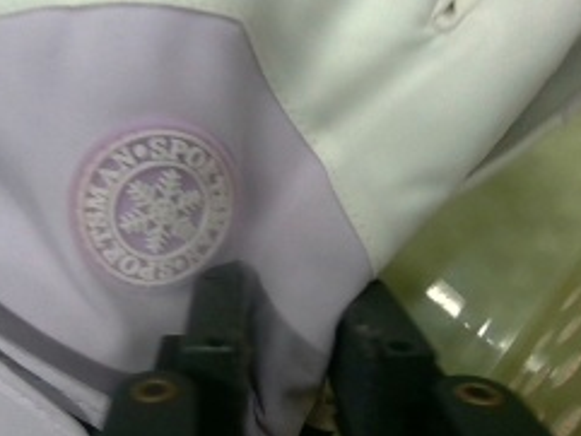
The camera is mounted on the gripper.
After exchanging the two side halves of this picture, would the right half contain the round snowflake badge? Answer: yes
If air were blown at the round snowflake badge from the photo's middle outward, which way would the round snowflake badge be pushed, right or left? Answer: left
